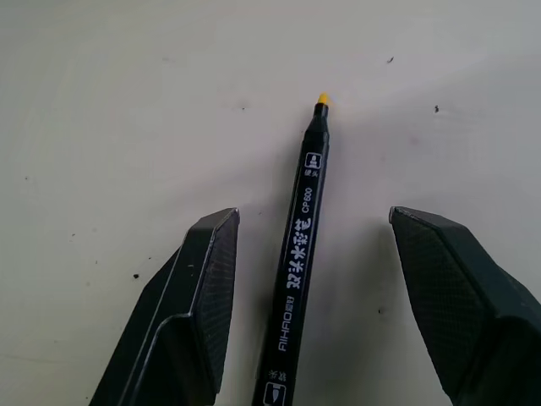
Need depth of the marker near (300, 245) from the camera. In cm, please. Approx. 9.7 centimeters
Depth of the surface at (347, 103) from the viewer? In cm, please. Approx. 12.0 centimeters
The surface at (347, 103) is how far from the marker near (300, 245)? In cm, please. Approx. 5.7 centimeters
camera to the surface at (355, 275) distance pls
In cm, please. Approx. 9.8 centimeters
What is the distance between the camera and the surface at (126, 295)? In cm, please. Approx. 9.9 centimeters
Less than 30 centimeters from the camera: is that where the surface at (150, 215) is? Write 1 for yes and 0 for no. 1
